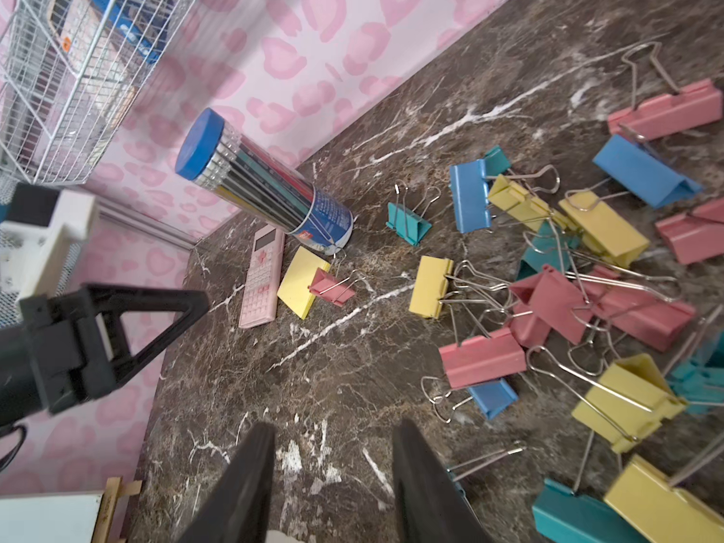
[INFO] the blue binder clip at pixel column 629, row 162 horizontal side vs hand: right
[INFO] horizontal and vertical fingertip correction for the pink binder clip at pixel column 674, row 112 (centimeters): 22 right; 7 up
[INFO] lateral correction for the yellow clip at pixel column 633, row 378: right
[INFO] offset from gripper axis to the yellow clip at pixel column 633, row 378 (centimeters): 15 right; 3 down
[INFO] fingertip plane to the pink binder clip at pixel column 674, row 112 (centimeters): 16
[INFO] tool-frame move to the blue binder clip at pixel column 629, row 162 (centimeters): 19 right; 5 up; 15 forward
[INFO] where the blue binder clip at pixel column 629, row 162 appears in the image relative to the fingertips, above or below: above
